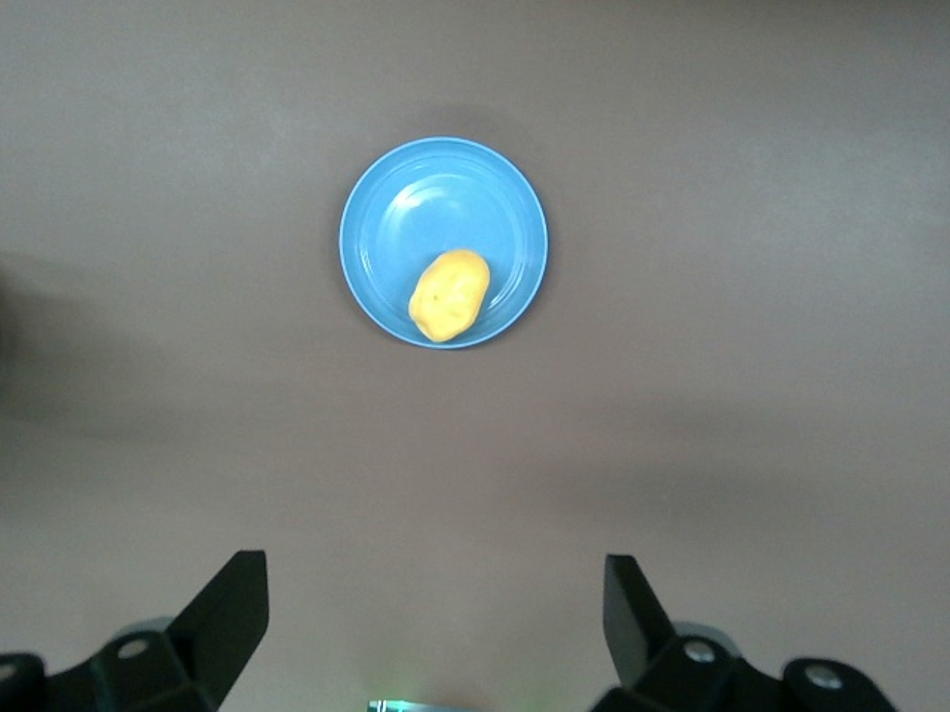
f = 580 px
- fingertip plane to the potato: 379 mm
- Wrist camera up/down from the gripper axis toward the potato: Up
